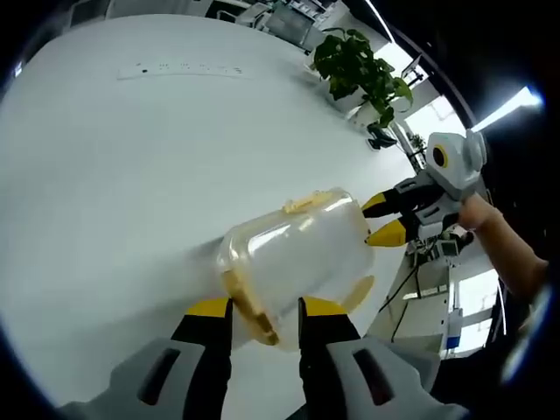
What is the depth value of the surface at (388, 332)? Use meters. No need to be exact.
1.58 m

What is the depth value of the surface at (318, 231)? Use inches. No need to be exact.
7 in

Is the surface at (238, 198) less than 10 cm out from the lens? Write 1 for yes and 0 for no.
0

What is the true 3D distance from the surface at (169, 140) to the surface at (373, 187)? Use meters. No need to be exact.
0.47 m

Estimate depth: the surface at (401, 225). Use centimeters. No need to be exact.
18 cm

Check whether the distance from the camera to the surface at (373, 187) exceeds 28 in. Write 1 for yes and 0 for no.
0

